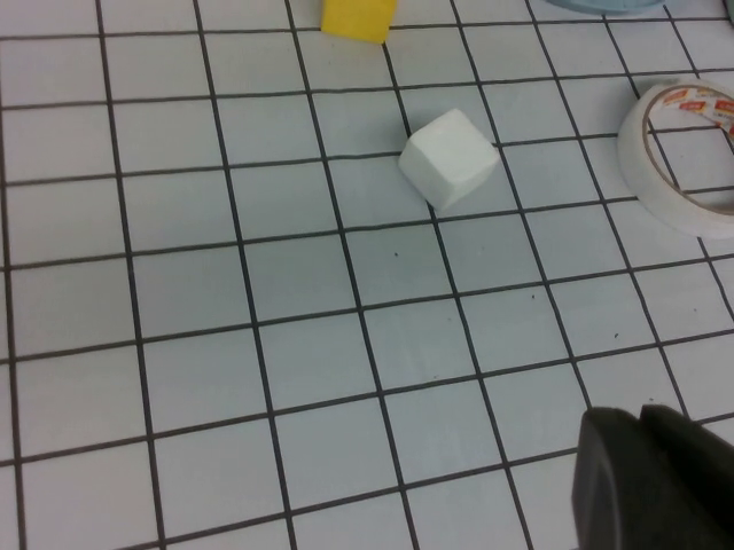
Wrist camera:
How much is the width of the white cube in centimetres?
4.3 centimetres
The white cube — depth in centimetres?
35.5 centimetres
